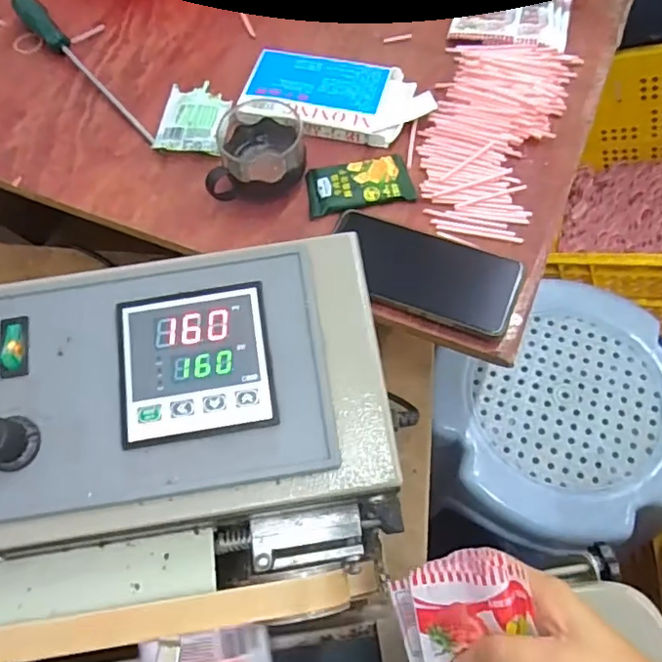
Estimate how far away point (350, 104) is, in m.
0.559
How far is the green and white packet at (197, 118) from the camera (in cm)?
57.9
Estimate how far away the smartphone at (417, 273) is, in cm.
48.7
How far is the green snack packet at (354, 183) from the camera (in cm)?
52.3
